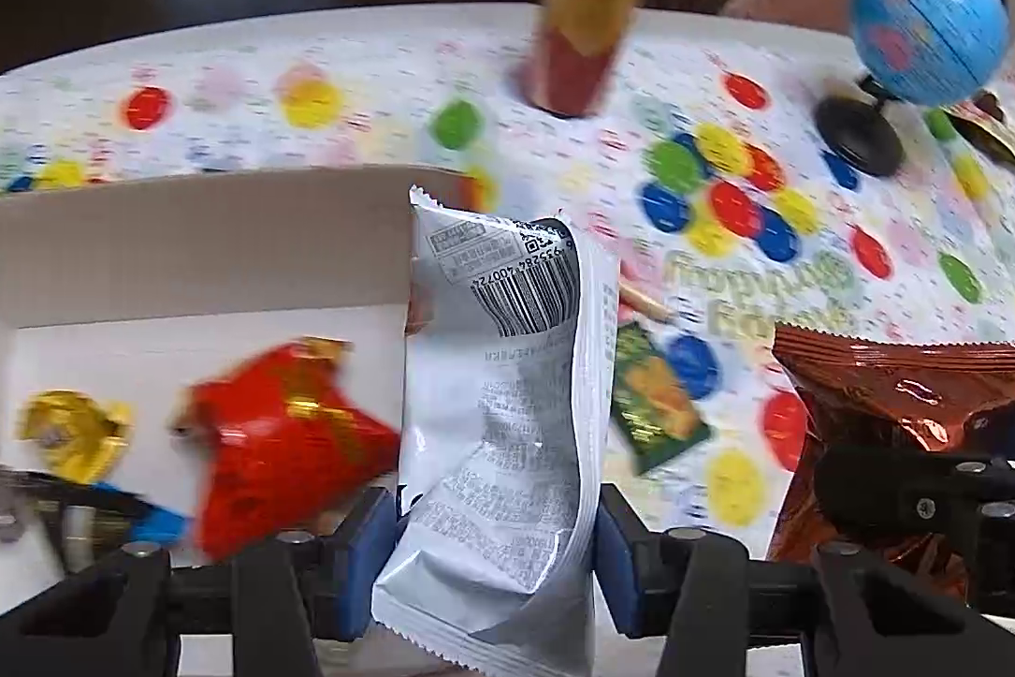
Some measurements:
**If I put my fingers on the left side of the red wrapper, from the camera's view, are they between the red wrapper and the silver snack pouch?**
No.

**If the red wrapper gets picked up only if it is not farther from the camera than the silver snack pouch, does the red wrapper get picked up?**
No.

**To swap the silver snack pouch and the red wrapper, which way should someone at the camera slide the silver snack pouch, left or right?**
Left.

